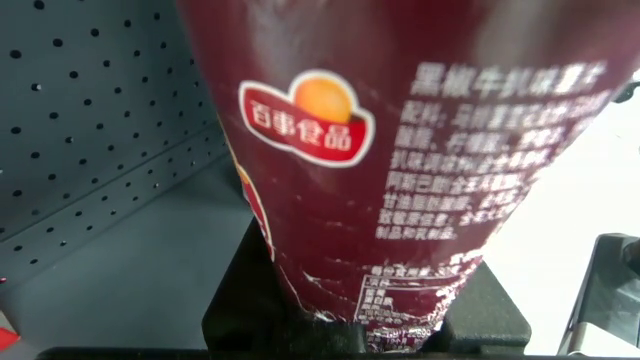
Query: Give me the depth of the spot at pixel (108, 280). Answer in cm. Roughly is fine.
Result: approx. 30 cm
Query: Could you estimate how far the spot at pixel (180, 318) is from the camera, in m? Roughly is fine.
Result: approx. 0.28 m
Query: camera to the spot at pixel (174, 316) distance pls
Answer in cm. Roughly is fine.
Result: approx. 28 cm
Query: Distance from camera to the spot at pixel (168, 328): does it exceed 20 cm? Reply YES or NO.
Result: YES
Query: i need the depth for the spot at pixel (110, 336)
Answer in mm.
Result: approx. 265 mm
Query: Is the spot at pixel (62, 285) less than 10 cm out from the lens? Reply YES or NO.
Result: NO
